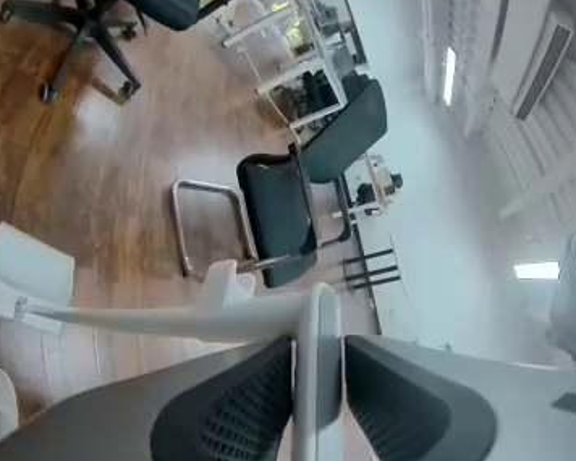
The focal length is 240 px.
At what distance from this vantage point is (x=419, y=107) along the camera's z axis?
411.0 centimetres

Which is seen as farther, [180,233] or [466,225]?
[466,225]

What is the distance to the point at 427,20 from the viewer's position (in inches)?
103.88

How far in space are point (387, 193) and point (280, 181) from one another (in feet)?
11.50

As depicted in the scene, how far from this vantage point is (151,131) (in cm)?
101.4

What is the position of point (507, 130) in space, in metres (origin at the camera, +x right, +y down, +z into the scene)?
(3.286, -1.486, 2.634)

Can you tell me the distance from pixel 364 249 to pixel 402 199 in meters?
1.18

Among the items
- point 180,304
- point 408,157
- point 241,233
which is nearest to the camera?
point 180,304

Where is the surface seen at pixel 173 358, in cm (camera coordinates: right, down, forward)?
(-44.1, 49.0, 85.9)

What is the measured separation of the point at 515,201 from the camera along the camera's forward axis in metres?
2.63

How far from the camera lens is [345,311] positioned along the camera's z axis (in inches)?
116.26

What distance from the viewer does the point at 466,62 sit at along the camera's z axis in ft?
9.77

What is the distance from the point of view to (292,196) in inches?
44.63

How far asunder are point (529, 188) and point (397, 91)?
336.2 cm

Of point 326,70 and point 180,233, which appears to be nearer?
point 180,233

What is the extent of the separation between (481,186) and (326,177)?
4072mm

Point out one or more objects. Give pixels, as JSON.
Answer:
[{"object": "pan", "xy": [26, 274]}]

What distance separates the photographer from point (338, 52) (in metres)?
2.27
